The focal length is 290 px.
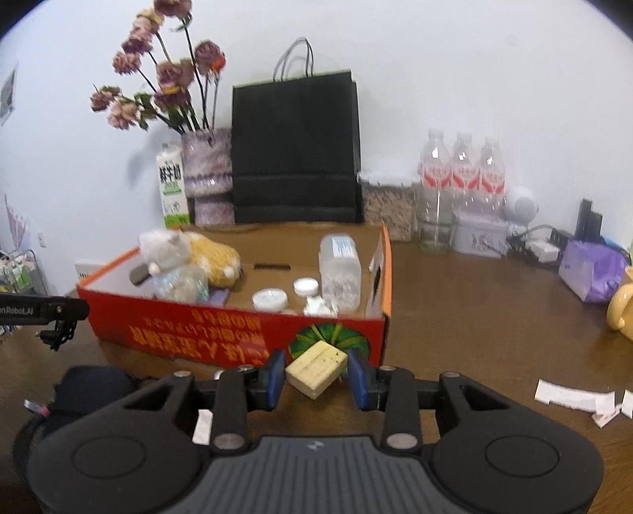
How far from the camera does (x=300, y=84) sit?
46.0 centimetres

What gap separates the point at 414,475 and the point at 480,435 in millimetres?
21

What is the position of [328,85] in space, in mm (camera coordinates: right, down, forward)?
(20, -361, 444)

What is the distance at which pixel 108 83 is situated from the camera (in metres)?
0.617

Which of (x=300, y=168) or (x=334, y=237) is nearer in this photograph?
(x=334, y=237)

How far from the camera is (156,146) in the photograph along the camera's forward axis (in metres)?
0.693

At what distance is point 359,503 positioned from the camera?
1.53 inches

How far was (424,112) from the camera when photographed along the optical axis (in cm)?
51.6

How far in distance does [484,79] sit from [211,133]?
59.9cm

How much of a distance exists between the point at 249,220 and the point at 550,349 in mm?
571

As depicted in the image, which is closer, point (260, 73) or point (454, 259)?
point (454, 259)

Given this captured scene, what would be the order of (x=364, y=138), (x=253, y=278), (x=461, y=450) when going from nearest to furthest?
(x=461, y=450) < (x=253, y=278) < (x=364, y=138)

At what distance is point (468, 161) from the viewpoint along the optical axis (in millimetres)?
514

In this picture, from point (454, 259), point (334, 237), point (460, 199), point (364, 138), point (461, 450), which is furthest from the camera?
point (364, 138)

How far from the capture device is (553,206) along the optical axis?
20.14 inches

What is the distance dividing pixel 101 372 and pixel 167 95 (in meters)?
0.505

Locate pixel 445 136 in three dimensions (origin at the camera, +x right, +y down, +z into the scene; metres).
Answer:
(0.271, -0.316, 0.525)

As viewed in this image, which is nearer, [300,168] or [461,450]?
[461,450]

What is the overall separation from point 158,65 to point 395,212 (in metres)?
0.554

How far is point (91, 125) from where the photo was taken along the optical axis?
70.4 cm

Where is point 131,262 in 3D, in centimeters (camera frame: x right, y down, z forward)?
(-25.1, -3.0, 33.9)

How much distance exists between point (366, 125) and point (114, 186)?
0.832 metres

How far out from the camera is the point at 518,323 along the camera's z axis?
0.289m
